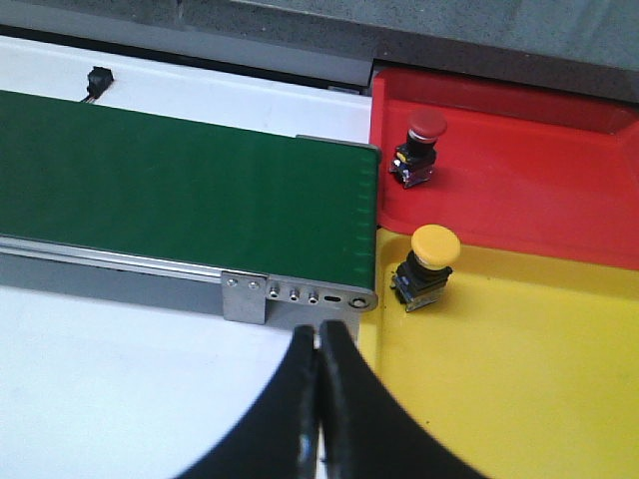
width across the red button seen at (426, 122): 3 cm
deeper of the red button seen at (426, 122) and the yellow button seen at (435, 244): the red button
